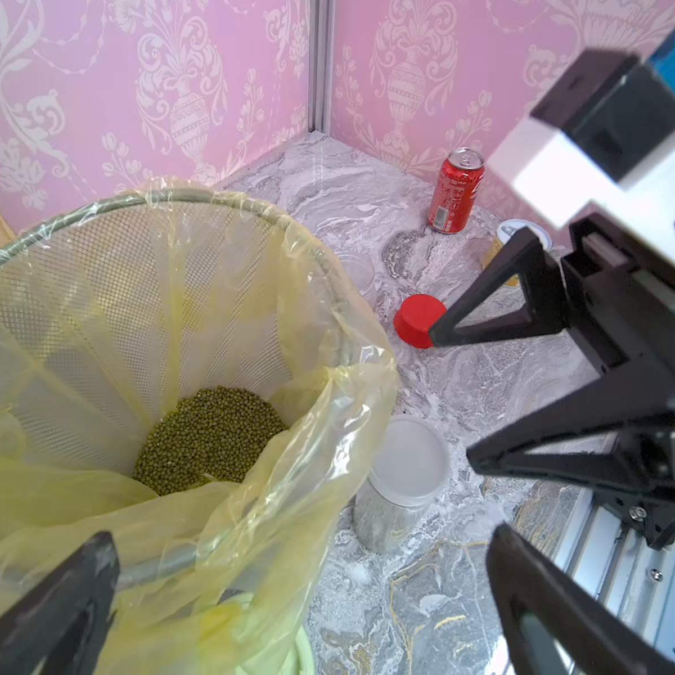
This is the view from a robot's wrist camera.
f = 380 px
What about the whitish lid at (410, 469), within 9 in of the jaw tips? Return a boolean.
true
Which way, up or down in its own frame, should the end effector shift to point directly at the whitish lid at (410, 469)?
down
